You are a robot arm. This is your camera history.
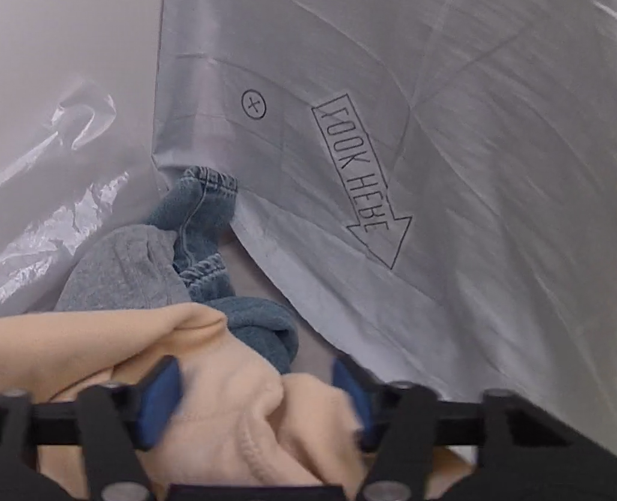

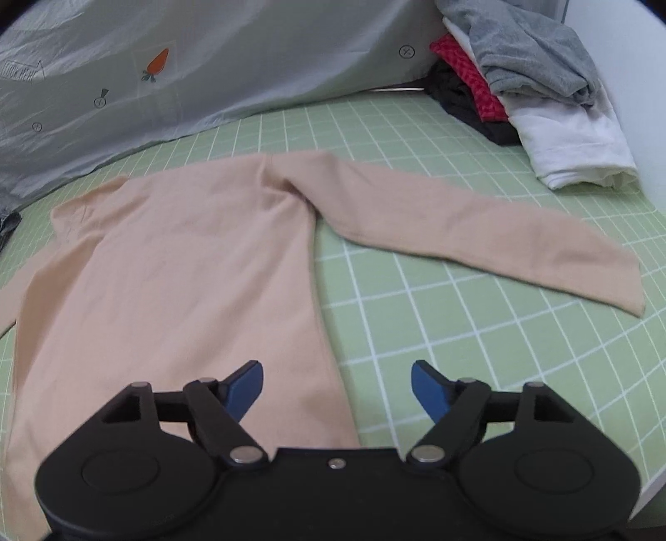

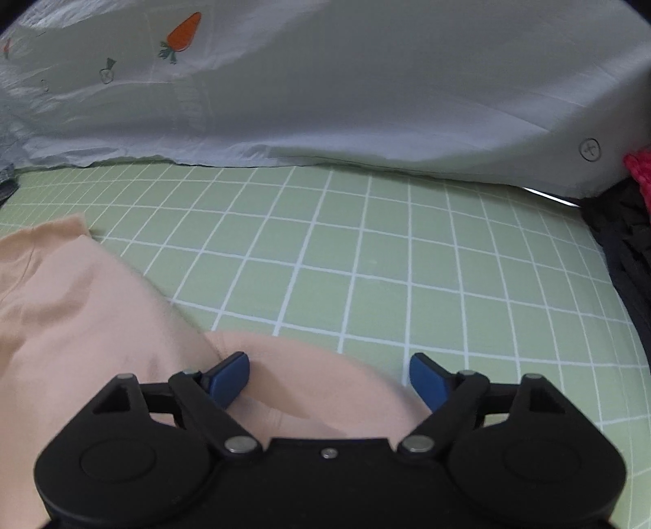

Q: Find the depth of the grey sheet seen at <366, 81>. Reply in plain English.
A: The camera sees the grey sheet seen at <366, 81> at a depth of 0.219 metres.
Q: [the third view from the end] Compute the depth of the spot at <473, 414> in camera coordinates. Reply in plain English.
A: The spot at <473, 414> has a depth from the camera of 0.084 metres.
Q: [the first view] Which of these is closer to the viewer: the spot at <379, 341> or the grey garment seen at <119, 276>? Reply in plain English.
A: The spot at <379, 341> and the grey garment seen at <119, 276> differ in depth, and the closer of them is the grey garment seen at <119, 276>.
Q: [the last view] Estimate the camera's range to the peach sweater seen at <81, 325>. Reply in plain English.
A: Judging by eye, the peach sweater seen at <81, 325> is 0.153 metres from the camera.
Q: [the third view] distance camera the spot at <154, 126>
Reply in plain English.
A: Along the camera's viewing axis, the spot at <154, 126> is 0.288 metres out.
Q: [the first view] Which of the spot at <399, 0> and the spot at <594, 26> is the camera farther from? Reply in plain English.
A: Measured from the camera, the farther of the spot at <399, 0> and the spot at <594, 26> is the spot at <399, 0>.
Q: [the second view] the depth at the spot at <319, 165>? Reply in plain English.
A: The camera sees the spot at <319, 165> at a depth of 0.299 metres.
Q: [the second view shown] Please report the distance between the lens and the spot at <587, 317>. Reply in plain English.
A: The spot at <587, 317> appears at a camera distance of 0.202 metres.
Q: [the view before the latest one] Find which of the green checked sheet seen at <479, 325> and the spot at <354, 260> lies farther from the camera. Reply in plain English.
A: Between the spot at <354, 260> and the green checked sheet seen at <479, 325>, the one that lies farther from the camera is the spot at <354, 260>.
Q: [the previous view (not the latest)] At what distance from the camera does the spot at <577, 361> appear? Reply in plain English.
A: The camera depth at the spot at <577, 361> is 0.182 metres.
